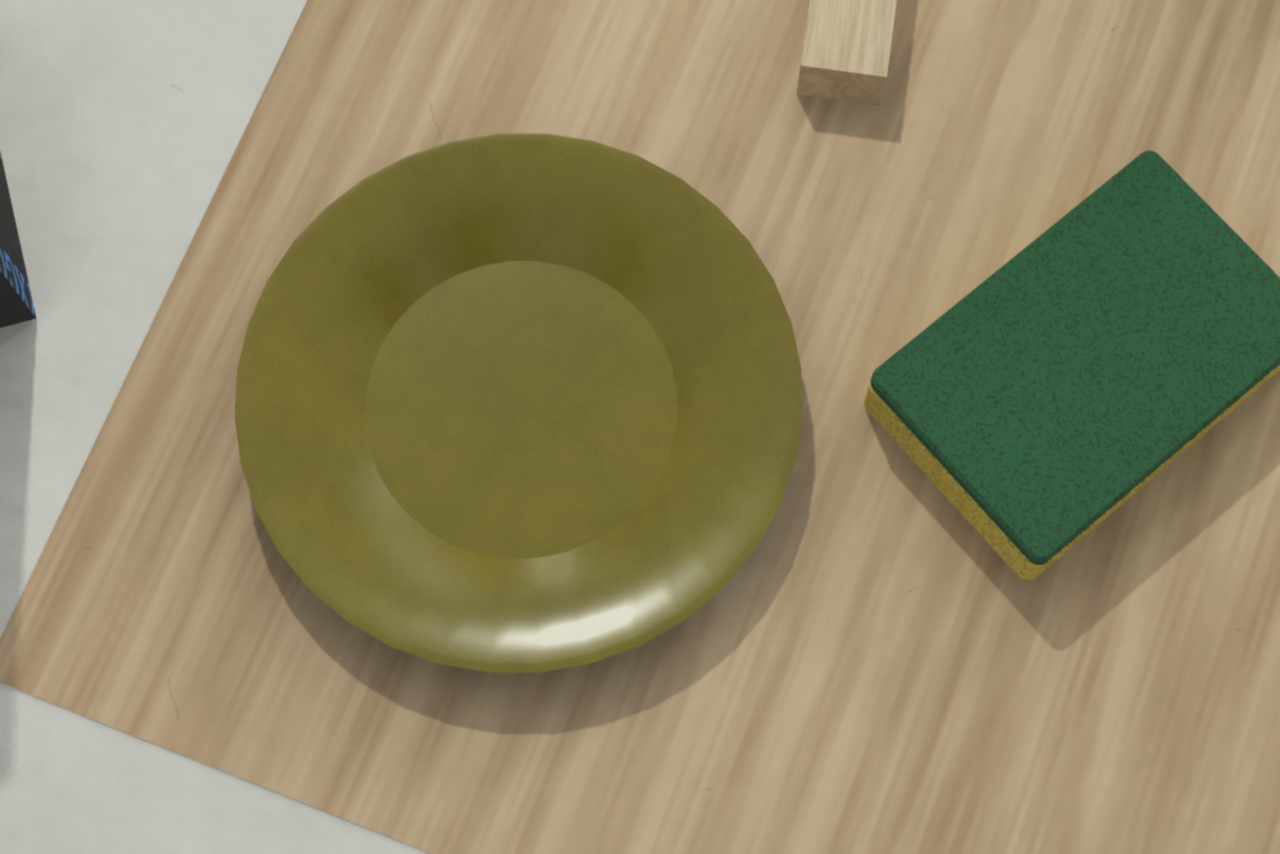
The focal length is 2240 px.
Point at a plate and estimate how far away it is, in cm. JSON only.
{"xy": [518, 402], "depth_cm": 63.3}
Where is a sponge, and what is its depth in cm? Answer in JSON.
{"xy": [1084, 364], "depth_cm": 61.4}
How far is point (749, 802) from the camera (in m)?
0.60
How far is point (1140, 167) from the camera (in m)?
0.63
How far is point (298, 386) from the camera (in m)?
0.63
